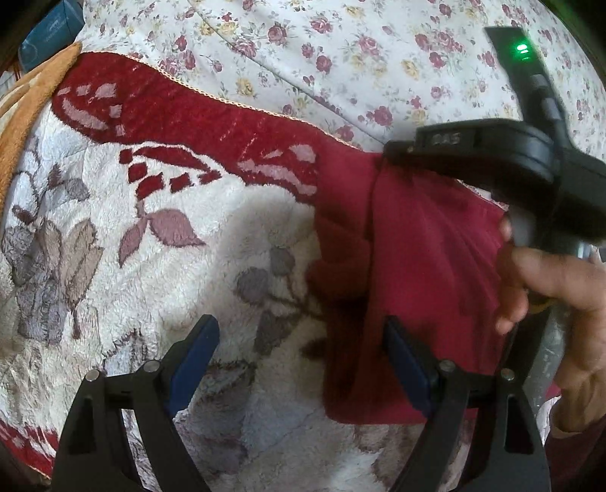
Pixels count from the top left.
Q: When you look at this photo, can you tell me which of the two, the surface at (316, 367) or the surface at (222, 249), is positioned farther away from the camera that took it?
A: The surface at (222, 249)
Q: Please report the distance between the lens and the surface at (355, 436).
A: 0.106 metres
Q: From the camera, how far is the surface at (391, 173)?
A: 0.177 metres
Q: Check whether the surface at (118, 334) lies at a greater depth than the surface at (183, 162). Reply YES or NO.
A: NO
Q: camera to the surface at (378, 433) distance pls
A: 0.109 metres
